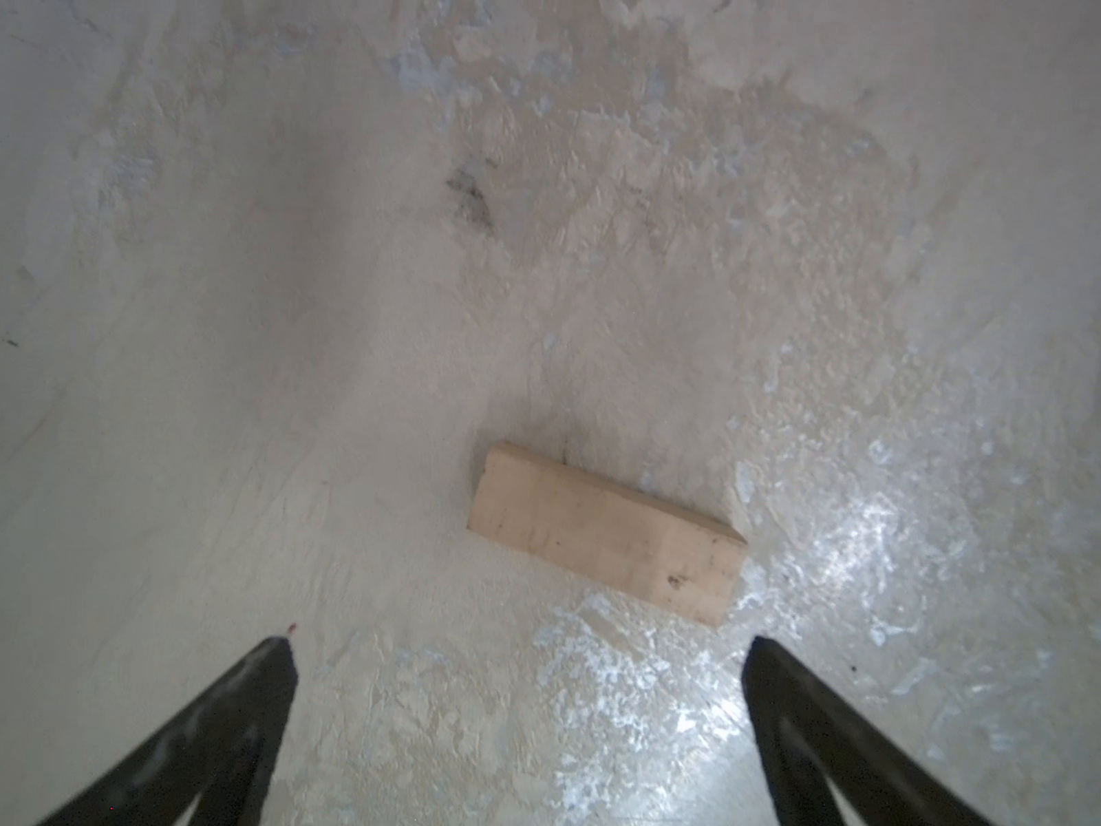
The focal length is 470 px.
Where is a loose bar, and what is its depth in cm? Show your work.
Position in the image: (608, 531)
Endpoints: (478, 482), (735, 582)
Size in the image = √((735 − 478)² + (582 − 482)²) = 276 px
Real size ≈ 7.5 cm
Distance = focal length × real size ÷ size in the image = 470 × 7.5 ÷ 276 = 12.8 cm
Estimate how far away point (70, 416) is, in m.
0.173
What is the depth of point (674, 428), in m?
0.140
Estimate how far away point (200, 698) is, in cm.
7.6
